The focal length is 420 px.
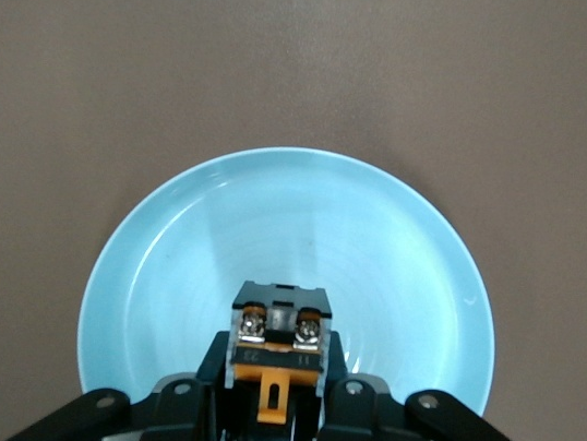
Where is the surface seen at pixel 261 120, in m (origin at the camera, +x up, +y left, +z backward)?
(0.046, 0.015, -0.195)

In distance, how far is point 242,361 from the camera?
0.372 feet

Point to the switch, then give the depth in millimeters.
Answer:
[278, 350], 114 millimeters

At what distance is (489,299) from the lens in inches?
7.99

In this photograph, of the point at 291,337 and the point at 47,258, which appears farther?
the point at 47,258

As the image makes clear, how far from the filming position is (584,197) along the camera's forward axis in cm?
19.5

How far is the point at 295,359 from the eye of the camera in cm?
11.3

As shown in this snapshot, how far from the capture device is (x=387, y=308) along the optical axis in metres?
0.197

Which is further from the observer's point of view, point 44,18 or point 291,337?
point 44,18

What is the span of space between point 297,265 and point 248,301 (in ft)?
0.264

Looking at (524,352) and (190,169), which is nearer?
(190,169)

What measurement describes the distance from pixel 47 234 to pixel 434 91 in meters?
0.195

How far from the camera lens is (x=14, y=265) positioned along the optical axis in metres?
0.206

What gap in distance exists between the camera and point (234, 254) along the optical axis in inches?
7.78

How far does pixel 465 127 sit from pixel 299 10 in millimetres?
93

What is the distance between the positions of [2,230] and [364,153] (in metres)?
0.177

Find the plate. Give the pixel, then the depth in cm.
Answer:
(169, 262), 19.9 cm

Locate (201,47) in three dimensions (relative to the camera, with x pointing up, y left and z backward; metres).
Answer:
(0.079, 0.042, -0.192)

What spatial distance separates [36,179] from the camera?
7.91 inches
